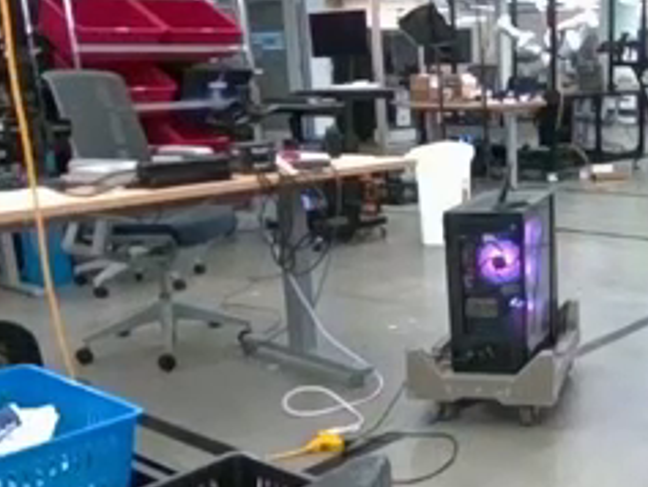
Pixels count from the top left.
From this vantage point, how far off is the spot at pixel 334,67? 452.3 cm
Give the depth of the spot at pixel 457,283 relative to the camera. 247.0 cm
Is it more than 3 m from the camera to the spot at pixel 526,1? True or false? true
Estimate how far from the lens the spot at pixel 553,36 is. 457.5 cm
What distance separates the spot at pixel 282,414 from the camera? 260.2 cm
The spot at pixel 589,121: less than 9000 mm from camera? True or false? true
